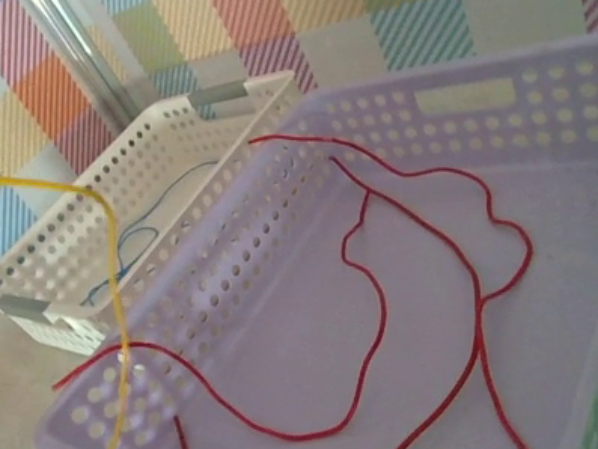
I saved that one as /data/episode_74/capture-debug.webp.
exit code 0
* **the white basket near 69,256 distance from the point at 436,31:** 404 millimeters
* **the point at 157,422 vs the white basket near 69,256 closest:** the point at 157,422
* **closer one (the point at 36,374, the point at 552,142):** the point at 552,142
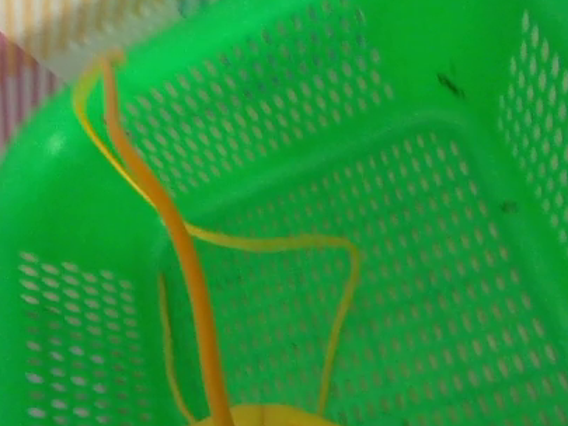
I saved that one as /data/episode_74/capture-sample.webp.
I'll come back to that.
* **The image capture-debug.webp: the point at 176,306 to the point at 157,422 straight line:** 75 millimeters
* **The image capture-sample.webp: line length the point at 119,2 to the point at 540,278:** 239 millimeters
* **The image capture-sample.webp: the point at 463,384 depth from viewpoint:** 237 millimeters
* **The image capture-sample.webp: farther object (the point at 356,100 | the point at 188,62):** the point at 356,100
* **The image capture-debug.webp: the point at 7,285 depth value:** 512 millimeters
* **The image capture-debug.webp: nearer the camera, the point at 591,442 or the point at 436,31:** the point at 591,442
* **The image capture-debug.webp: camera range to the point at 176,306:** 378 millimeters
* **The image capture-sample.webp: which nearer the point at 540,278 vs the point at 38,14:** the point at 540,278
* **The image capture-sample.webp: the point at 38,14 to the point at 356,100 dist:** 169 millimeters
